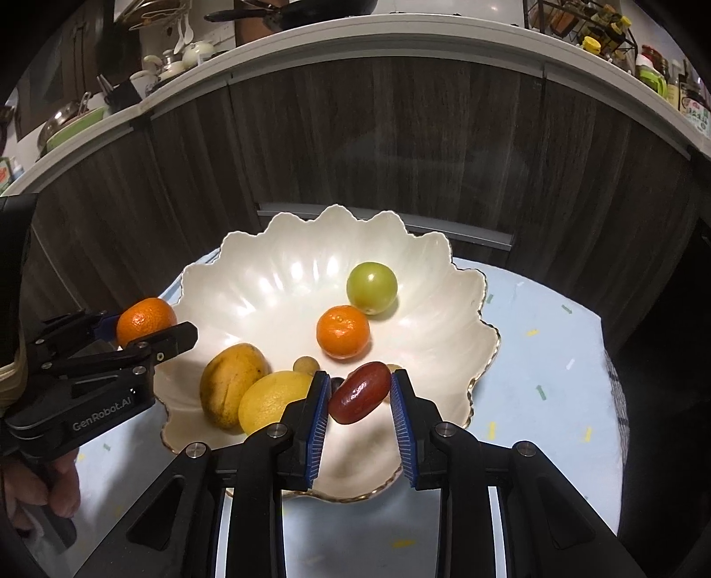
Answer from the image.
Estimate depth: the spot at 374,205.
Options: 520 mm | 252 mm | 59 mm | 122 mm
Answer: 520 mm
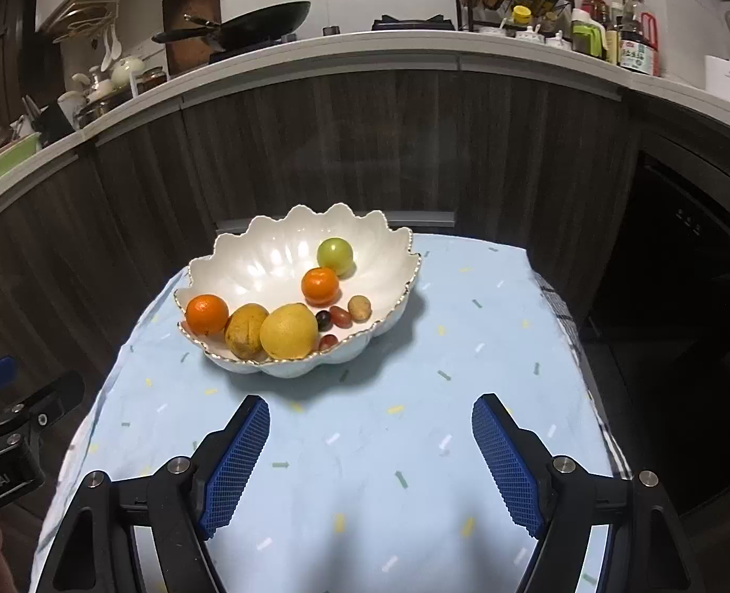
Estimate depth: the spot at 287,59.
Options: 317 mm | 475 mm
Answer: 475 mm
